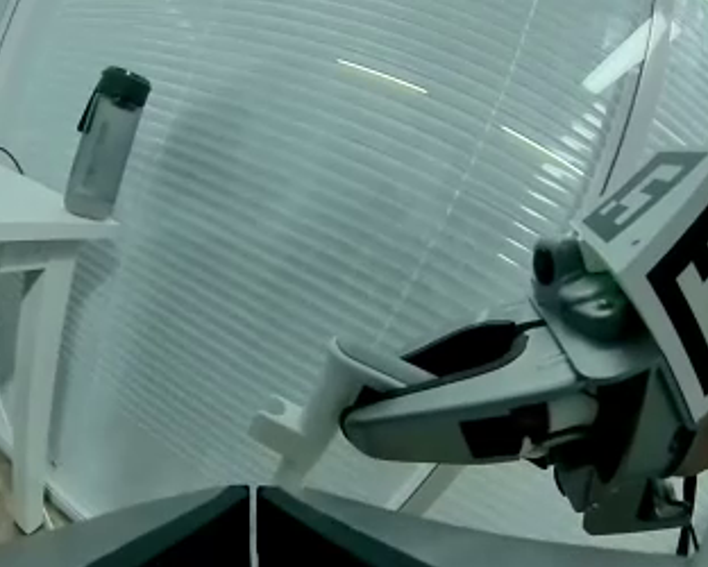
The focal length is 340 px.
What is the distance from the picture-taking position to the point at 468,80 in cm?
41.1

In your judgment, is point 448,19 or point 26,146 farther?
point 26,146

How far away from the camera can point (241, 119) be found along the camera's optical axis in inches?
17.37

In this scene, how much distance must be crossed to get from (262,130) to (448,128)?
239mm

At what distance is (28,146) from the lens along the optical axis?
47.8 centimetres

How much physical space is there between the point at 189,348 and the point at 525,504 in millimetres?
572

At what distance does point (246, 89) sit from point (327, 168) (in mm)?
167

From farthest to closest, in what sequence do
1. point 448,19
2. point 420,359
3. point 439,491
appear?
point 439,491 → point 448,19 → point 420,359

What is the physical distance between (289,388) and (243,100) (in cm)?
41.7

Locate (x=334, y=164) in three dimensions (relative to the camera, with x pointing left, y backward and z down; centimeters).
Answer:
(2.1, -43.6, -15.3)

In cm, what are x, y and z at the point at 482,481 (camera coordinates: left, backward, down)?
(-19.8, -45.7, 27.9)

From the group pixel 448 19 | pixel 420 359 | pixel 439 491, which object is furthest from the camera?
pixel 439 491

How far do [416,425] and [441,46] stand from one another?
45.9cm

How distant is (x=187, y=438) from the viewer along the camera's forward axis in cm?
50.6

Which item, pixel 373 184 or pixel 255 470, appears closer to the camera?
pixel 373 184

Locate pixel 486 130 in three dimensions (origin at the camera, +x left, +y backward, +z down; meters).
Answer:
(-0.168, -0.416, -0.187)

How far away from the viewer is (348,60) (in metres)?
0.420

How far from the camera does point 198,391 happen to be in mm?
494

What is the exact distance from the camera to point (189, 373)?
0.492 metres

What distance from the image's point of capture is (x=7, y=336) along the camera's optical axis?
0.526m

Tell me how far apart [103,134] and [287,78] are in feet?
0.838

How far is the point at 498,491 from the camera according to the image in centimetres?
45.6

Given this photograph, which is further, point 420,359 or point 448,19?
point 448,19
